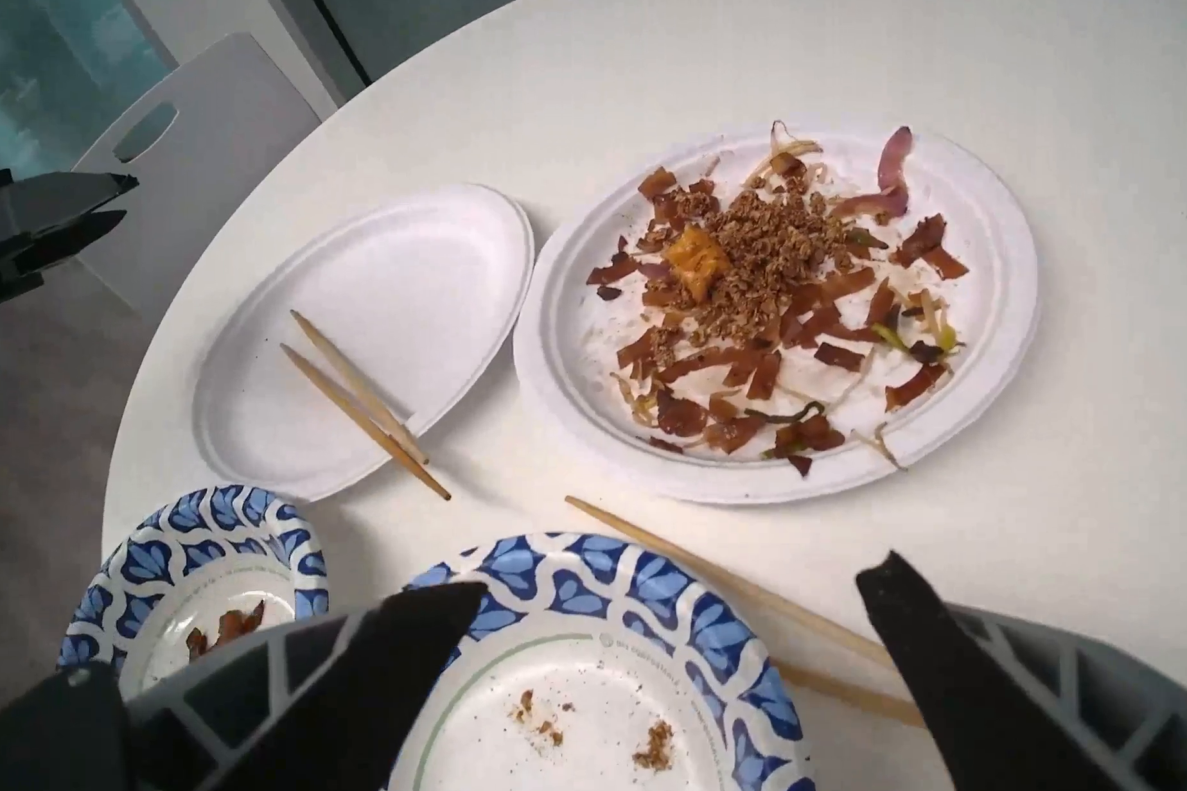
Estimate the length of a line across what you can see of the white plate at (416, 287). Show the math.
True size ~ 24.0 cm
Edge pixels: (215, 471), (514, 204)
Apparent size = sqrt((514 - 215)**2 + (471 - 204)**2) = 401 px
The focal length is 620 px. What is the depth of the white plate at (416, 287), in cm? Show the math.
Distance = focal length * true size / apparent size = 620 * 24.0 / 401 = 37.1 cm
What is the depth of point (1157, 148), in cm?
31.3
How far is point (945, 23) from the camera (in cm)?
43.0
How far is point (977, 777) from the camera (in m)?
0.07
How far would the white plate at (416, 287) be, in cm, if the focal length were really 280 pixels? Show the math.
Distance = focal length * true size / apparent size = 280 * 24.0 / 401 = 16.8 cm
